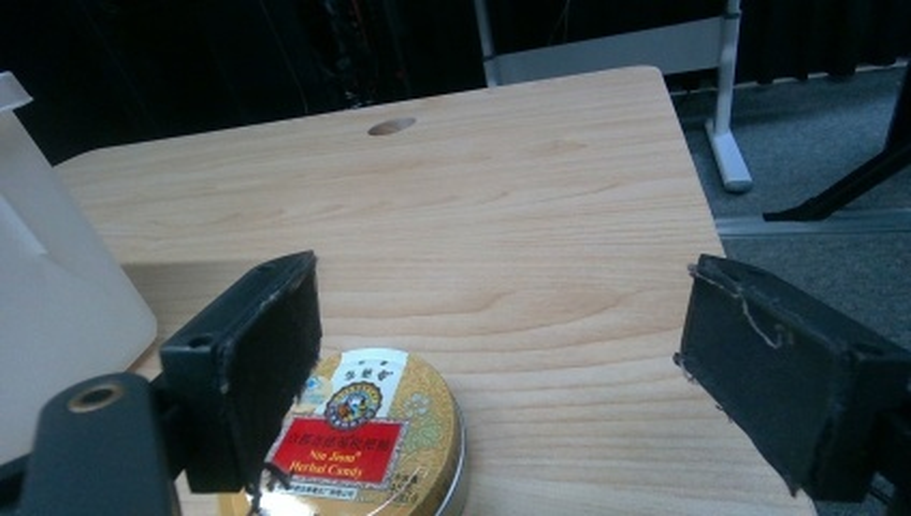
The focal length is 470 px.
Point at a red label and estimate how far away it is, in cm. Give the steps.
Location: (327, 454)
Endpoints: (334, 481), (338, 431)
Apparent span = sqrt((338 - 334)**2 + (481 - 431)**2) = 50 px
Physical span ~ 1.4 cm
Depth = focal length * physical span / apparent span = 470 * 1.4 / 50 = 13.2 cm
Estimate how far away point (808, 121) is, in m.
1.68
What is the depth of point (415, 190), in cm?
32.5
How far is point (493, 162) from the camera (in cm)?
33.9
